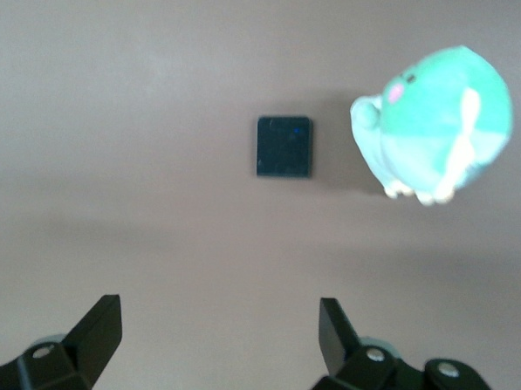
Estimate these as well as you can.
The plush at (438,124): how far in front of the fingers, along the direction the hand points? Use centimeters. Number only. 11.8
Should the end effector go left or right so it's aligned with the plush at (438,124)? right
